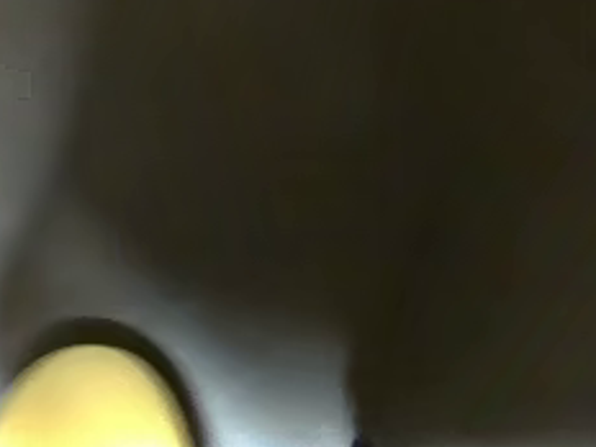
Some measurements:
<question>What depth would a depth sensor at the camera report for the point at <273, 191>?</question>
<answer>10.1 cm</answer>
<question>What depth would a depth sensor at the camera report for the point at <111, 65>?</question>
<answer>9.8 cm</answer>
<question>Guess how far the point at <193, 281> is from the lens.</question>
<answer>10.4 cm</answer>
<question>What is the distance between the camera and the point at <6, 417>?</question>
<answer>10.4 cm</answer>
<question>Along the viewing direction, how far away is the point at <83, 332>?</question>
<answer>10.6 cm</answer>
